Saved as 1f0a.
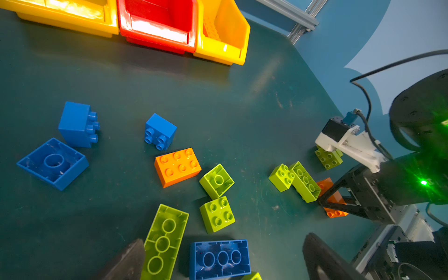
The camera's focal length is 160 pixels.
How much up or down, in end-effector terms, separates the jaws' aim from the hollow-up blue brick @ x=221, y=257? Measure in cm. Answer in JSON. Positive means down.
{"down_cm": 8.2}
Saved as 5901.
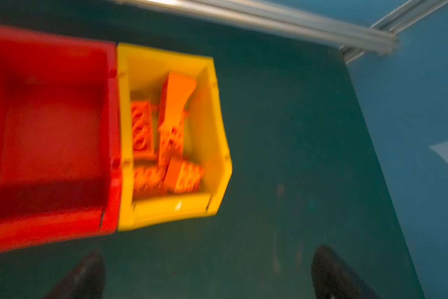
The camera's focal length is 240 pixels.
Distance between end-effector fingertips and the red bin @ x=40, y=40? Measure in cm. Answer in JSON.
{"answer_cm": 24.1}
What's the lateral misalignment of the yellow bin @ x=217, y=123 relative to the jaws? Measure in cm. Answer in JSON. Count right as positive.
{"right_cm": 1.7}
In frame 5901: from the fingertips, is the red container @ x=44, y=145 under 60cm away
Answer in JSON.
{"answer": true}
